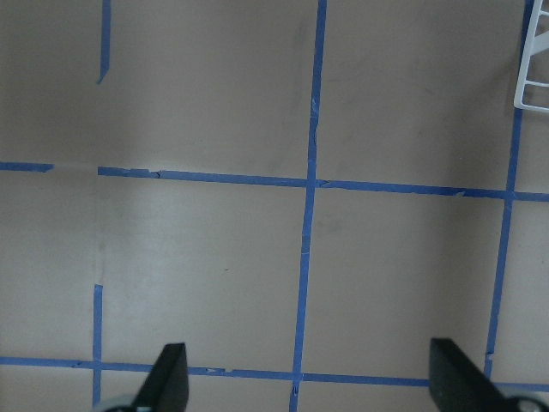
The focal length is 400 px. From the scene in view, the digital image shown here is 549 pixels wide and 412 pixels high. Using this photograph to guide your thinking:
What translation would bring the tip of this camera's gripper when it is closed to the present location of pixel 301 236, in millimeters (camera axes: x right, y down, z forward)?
(18, -21, 318)

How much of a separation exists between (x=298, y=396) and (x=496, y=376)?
9.87 inches

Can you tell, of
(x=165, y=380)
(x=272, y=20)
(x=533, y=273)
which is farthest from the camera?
(x=533, y=273)

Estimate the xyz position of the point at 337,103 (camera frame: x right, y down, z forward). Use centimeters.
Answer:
(7.1, -11.9, 46.3)

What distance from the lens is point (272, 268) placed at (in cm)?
48.1

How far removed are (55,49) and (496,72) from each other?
1.665 feet

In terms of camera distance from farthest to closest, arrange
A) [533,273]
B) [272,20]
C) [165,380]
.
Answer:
[533,273] > [272,20] > [165,380]

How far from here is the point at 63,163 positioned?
0.465 meters

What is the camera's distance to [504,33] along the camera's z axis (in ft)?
1.501

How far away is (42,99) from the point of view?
1.500ft

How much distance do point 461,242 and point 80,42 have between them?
19.78 inches

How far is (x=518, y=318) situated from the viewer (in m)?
0.492

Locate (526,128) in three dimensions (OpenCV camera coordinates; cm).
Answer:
(29.5, -9.2, 46.9)

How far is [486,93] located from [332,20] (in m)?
0.199

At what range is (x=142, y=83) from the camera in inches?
18.01

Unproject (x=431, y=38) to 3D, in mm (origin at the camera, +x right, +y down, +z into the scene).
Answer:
(177, -193, 457)

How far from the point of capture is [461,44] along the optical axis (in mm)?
458

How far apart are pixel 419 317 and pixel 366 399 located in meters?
0.124

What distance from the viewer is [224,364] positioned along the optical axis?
0.493 metres

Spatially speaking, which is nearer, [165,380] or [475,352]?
[165,380]

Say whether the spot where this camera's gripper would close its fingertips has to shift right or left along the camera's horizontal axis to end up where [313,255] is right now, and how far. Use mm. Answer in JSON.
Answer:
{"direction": "right", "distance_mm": 33}

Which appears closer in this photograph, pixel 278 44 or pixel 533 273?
pixel 278 44

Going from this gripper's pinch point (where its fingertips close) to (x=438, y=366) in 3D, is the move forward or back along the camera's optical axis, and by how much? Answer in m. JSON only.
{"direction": "back", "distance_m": 0.024}

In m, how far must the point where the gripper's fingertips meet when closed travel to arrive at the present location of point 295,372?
0.367

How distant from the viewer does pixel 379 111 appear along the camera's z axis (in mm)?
465

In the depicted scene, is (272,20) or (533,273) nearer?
(272,20)

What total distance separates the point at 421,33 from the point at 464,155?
0.149m
